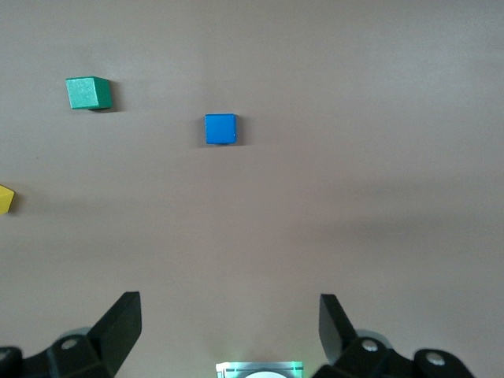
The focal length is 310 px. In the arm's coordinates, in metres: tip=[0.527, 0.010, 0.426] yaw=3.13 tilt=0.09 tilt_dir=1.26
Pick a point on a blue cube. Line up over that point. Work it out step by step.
Blue cube: at (219, 125)
Going straight down, the gripper lands at: (252, 176)
Offset right in the image ≈ -0.052 m
Offset up in the image ≈ 0.093 m
Image right, in the arm's axes = (cos(yaw), sin(yaw)) = (cos(3.13), sin(3.13)) = (-1.000, 0.012)
Image up, in the arm's axes = (-sin(yaw), cos(yaw)) = (-0.012, -1.000)
Move = offset right × image right + offset up × image up = -0.052 × (-1.000, 0.012) + 0.093 × (-0.012, -1.000) = (0.051, -0.094) m
New position = tip + move = (0.527, 0.010) + (0.051, -0.094) = (0.578, -0.084) m
Length of the move = √(0.051² + (-0.094)²) = 0.107 m
Lined up already (within 0.02 m)? 0.107 ≥ 0.02, so no
